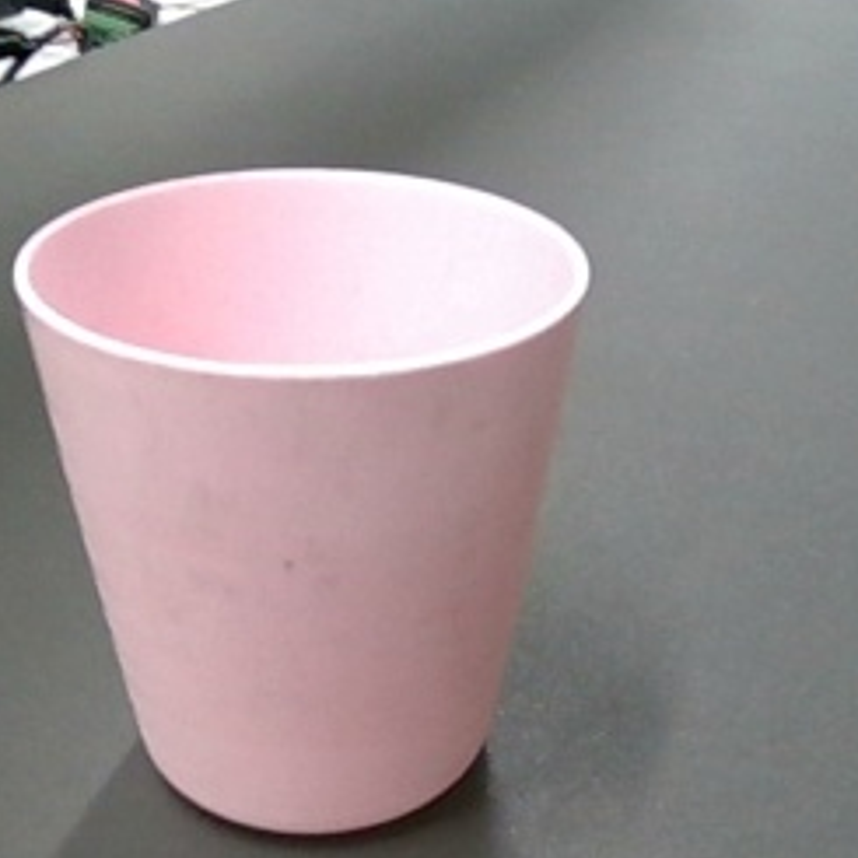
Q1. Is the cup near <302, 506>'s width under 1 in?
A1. No

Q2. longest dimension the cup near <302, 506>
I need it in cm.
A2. 10.0 cm

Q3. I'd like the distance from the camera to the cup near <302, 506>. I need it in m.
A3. 0.163 m

